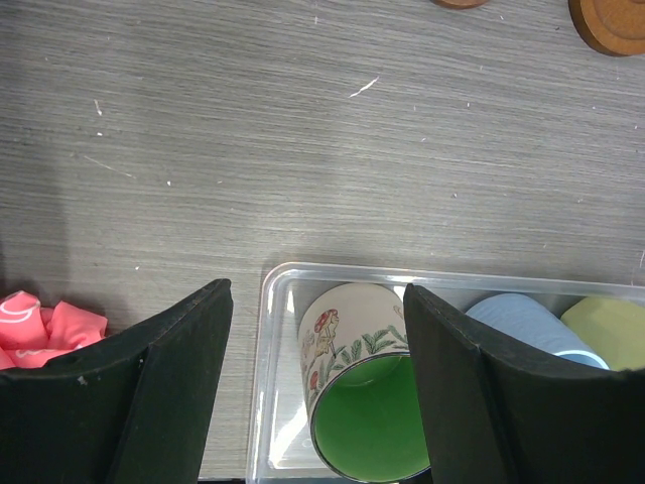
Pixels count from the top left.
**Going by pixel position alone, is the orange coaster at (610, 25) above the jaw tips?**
Yes

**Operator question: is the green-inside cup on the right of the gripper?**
Yes

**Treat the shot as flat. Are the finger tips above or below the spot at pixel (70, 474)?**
Above

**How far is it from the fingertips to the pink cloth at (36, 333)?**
About 254 mm

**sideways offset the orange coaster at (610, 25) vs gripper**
Right 213 mm

